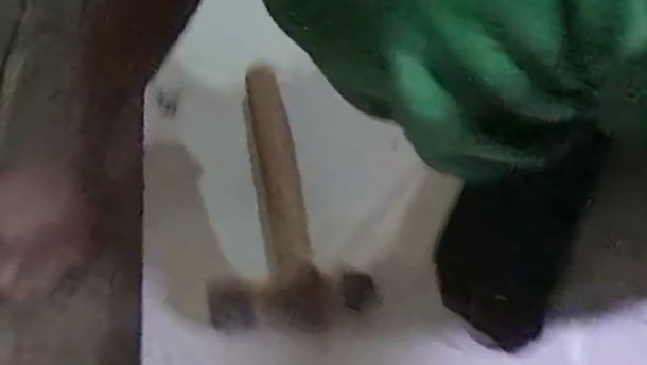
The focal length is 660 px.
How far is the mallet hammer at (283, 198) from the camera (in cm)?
60.9
